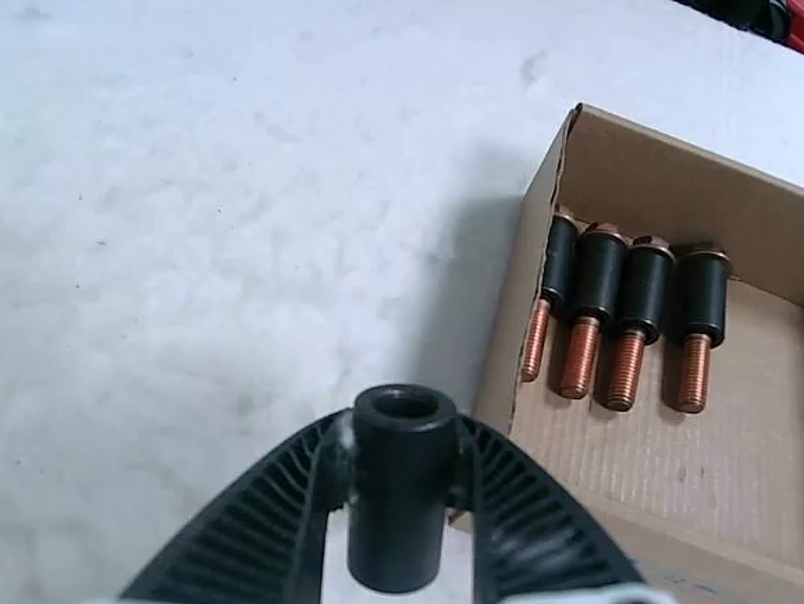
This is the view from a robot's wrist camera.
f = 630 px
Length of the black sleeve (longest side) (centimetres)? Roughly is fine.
4 centimetres
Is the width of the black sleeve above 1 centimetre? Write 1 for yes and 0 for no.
1
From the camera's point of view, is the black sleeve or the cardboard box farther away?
the cardboard box
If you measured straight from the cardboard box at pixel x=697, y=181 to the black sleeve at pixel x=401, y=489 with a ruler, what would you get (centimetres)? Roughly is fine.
18 centimetres
